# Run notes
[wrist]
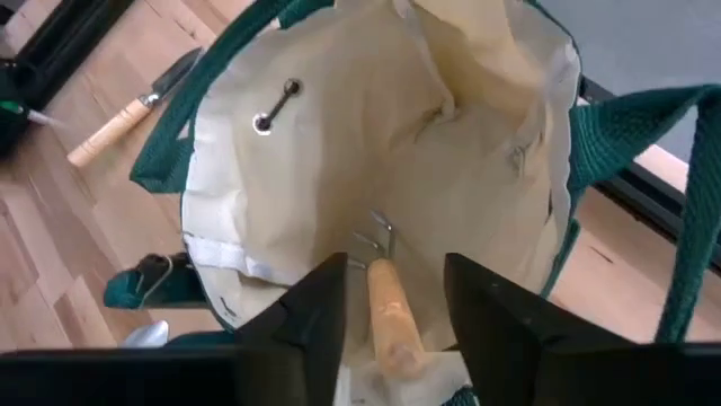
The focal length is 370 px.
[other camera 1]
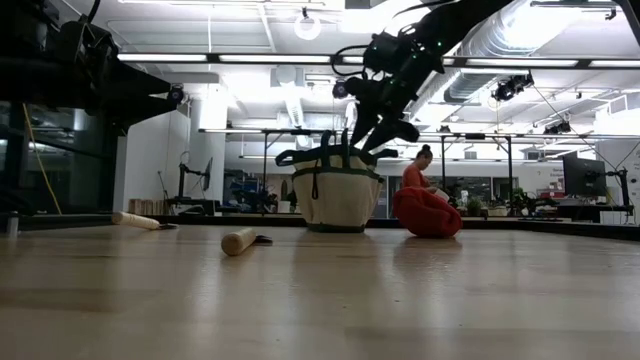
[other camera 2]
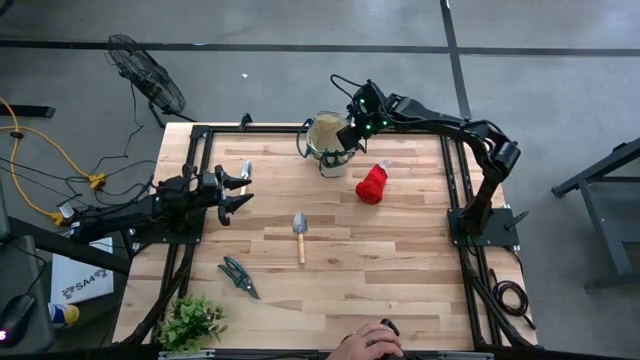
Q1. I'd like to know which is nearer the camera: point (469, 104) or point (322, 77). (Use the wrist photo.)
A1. Point (322, 77)

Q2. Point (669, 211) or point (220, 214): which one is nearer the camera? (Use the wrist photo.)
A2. Point (220, 214)

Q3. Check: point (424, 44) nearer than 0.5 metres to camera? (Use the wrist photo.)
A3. Yes

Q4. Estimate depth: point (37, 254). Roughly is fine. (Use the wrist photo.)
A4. 0.38 metres

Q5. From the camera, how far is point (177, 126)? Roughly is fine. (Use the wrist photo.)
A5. 0.17 metres

